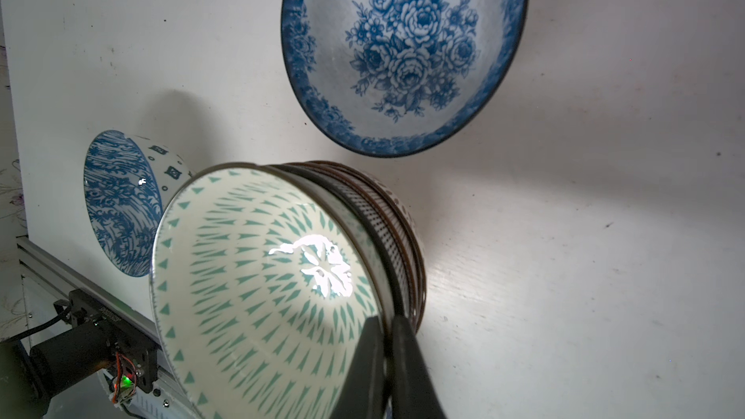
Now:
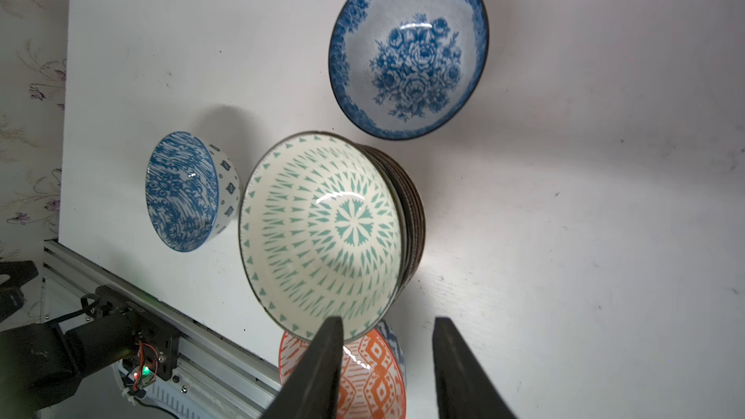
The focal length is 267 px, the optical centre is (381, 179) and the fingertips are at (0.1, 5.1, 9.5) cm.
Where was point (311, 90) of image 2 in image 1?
[275, 70]
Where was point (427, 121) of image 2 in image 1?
[426, 123]
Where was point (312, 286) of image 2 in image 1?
[266, 356]
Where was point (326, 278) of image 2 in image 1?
[286, 341]
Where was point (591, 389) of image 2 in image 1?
out of view
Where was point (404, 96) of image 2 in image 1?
[395, 82]
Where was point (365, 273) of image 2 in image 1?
[338, 340]
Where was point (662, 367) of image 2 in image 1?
out of view
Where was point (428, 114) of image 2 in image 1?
[427, 111]
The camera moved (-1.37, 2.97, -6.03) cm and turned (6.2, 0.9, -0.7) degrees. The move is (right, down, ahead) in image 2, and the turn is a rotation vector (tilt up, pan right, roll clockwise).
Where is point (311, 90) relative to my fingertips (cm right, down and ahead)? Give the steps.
In image 1: (275, 70)
Lens distortion: small
With the camera's turn undone = (275, 70) rotated by (-6.2, -0.9, 0.7) degrees = (275, 101)
Disparity in x = 275 - 311 = -36 px
Pixels from centre = 275 - 381 = -106 px
Depth = (focal length * move right - pixels from centre * move ahead) / disparity = (267 * (-1.37) - (-106) * (-6.03)) / (-36) = (-365.79 - 639.18) / (-36) = -1004.97 / (-36) = 27.9 cm
Right of the camera ≈ -7.3 cm
Down from the camera ≈ -8.7 cm
From the fingertips = (right, down, depth) - fingertips = (-7.3, -8.7, 27.9) - (0.1, 5.1, 9.5) = (-7.4, -13.8, 18.4) cm
Between the fingers? no
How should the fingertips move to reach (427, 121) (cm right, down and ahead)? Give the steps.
In image 1: (426, 123)
Lens distortion: small
With the camera's turn undone = (426, 123) rotated by (-6.2, -0.9, 0.7) degrees = (421, 153)
Disparity in y = 153 - 121 = 32 px
Pixels from centre = 153 - 179 = -26 px
Depth = (focal length * move down - pixels from centre * move ahead) / disparity = (267 * 2.97 - (-26) * (-6.03)) / 32 = (792.99 - 156.78) / 32 = 636.21 / 32 = 19.9 cm
Right of the camera ≈ 3.4 cm
Down from the camera ≈ -4.1 cm
From the fingertips = (right, down, depth) - fingertips = (3.4, -4.1, 19.9) - (0.1, 5.1, 9.5) = (3.3, -9.2, 10.4) cm
Between the fingers? no
